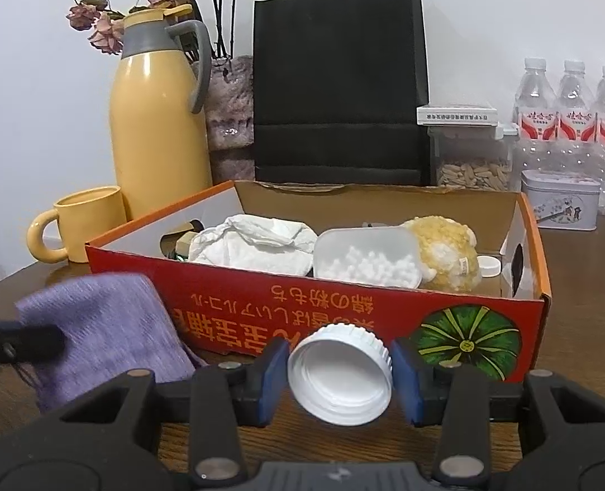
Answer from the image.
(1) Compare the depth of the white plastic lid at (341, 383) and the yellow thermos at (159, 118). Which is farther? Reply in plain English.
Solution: The farther one is the yellow thermos.
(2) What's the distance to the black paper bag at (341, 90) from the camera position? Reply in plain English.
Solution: Close to 0.553 m.
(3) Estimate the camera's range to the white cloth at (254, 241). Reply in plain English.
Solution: I'd estimate 0.310 m.
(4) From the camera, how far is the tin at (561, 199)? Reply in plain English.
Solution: I'd estimate 0.452 m.
